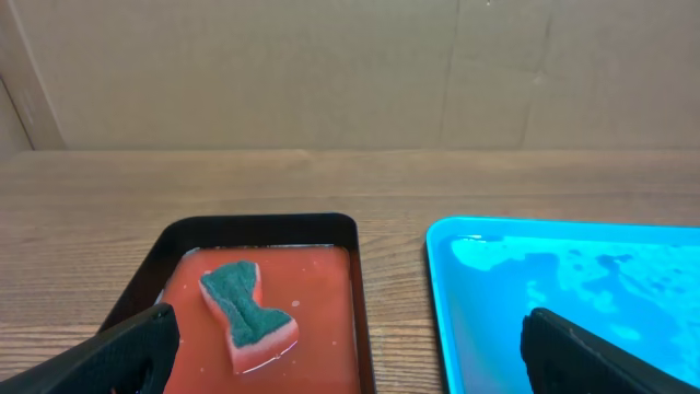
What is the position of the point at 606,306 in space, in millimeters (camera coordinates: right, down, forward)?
(224, 95, 309)

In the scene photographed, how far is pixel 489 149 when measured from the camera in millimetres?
615

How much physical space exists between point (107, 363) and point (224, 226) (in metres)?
0.30

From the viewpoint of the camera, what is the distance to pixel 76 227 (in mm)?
414

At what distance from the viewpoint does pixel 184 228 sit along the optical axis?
1.159 feet

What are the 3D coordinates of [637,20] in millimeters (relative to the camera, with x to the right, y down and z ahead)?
(428, -266, 526)

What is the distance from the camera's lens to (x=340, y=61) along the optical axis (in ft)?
1.79

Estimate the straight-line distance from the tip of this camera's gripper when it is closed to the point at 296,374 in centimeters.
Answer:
18.9

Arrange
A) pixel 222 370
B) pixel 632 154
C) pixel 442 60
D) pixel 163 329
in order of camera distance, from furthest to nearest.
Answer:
1. pixel 632 154
2. pixel 442 60
3. pixel 222 370
4. pixel 163 329

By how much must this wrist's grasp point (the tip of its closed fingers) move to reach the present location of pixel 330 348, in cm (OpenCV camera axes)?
(-1.5, 8.2, 17.8)

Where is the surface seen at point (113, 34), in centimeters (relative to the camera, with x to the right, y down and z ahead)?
(-35.1, -24.2, 51.9)

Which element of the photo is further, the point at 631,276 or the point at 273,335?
the point at 631,276

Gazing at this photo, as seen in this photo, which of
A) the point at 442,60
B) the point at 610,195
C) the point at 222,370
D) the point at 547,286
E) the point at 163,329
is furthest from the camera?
the point at 442,60

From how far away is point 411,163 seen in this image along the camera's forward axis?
566 millimetres

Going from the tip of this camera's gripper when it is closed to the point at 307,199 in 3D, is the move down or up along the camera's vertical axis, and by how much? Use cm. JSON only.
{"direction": "up", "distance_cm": 3.2}

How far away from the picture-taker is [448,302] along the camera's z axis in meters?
0.31

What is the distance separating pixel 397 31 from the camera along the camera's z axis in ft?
1.73

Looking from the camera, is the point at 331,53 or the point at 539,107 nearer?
the point at 331,53

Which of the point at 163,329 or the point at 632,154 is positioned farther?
the point at 632,154

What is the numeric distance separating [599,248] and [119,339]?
438 mm

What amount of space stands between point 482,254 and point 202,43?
19.24 inches

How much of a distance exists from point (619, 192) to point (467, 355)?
38.0cm

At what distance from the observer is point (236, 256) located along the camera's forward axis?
0.36 metres

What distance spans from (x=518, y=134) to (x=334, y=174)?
1.095 ft

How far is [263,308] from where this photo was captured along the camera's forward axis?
0.921ft

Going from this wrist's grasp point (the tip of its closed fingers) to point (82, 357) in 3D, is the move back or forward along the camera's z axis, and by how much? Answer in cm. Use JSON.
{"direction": "back", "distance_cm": 3.1}

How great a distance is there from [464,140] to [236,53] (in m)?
0.40
